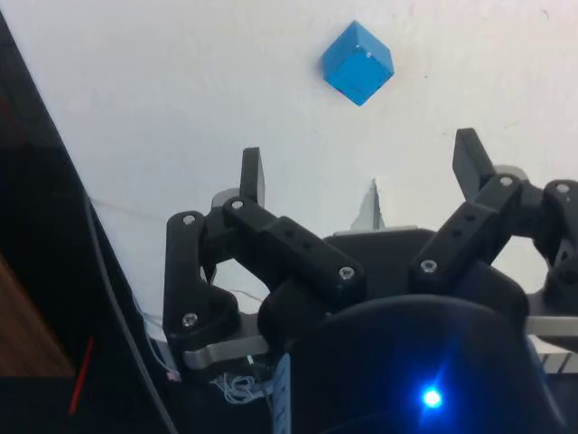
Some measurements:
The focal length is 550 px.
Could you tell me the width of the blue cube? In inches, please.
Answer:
2.6
